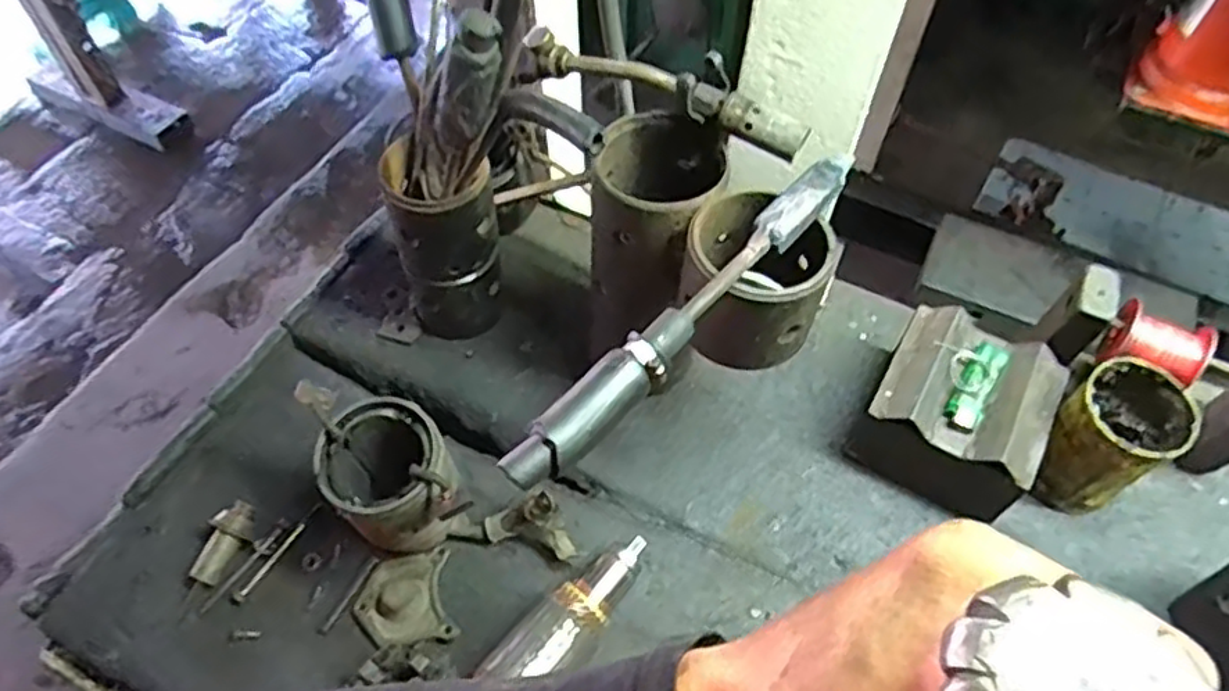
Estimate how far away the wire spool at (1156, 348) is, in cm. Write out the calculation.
Edges: (1110, 327), (1209, 365)
True size ≈ 7.7 cm
Size in pixels = √((1209 − 1110)² + (365 − 327)²) = 106 px
Focal length ≈ 800 px
Distance from the camera = focal length × true size / size in pixels = 800 × 7.7 / 106 = 58.1 cm
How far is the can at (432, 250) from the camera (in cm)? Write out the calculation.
Edges: (406, 135), (436, 336)
True size ≈ 16.7 cm
Size in pixels = √((436 − 406)² + (336 − 135)²) = 203 px
Distance from the camera = focal length × true size / size in pixels = 800 × 16.7 / 203 = 65.8 cm
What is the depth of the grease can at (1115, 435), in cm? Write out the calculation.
Edges: (1167, 374), (1047, 506)
True size ≈ 13.2 cm
Size in pixels = √((1167 − 1047)² + (506 − 374)²) = 178 px
Distance from the camera = focal length × true size / size in pixels = 800 × 13.2 / 178 = 59.3 cm
